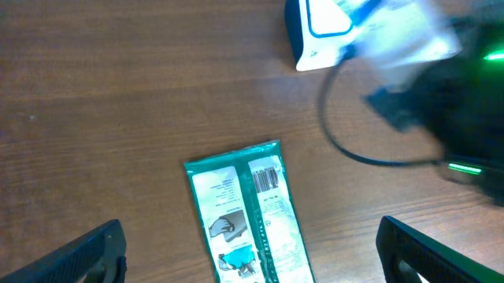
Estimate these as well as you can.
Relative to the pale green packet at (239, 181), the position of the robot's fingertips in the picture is lower.
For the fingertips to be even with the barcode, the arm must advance 241 millimeters.
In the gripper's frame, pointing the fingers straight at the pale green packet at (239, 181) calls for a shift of 20 millimeters left and 138 millimeters down.
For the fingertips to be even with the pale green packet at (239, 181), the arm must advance 229 millimeters.
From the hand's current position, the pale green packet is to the left.
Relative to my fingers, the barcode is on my right.
